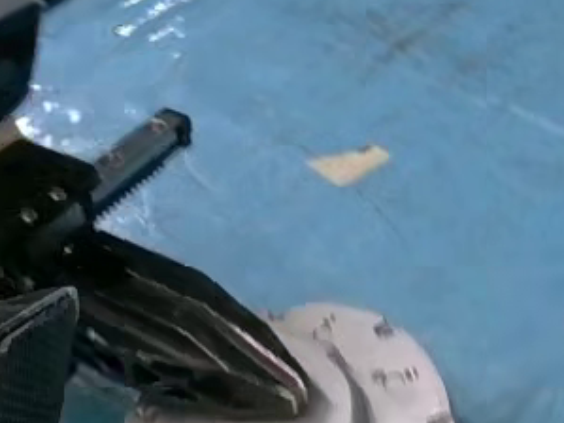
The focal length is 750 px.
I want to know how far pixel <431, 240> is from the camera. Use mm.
~270 millimeters.
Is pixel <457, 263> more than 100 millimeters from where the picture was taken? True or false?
True.
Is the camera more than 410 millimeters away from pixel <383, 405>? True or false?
False.
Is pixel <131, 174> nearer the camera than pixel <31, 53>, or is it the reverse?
Pixel <31, 53>.
